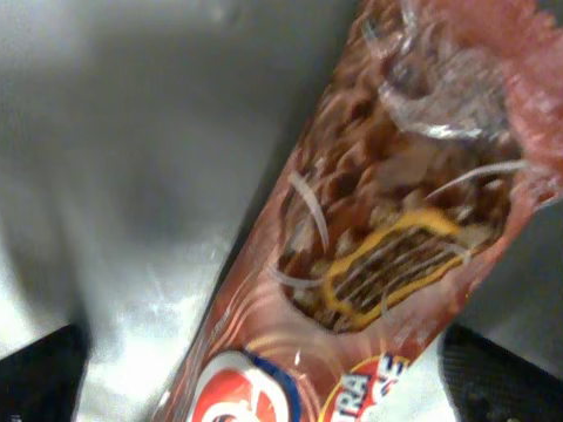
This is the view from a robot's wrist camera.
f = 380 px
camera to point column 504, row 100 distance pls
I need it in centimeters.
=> Around 6.6 centimeters.
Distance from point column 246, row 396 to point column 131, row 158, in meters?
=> They're about 0.052 meters apart.
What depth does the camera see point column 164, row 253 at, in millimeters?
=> Depth: 81 millimeters.
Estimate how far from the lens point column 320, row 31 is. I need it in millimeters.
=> 64 millimeters.
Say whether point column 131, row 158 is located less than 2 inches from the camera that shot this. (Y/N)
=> N
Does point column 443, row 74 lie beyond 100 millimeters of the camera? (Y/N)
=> N
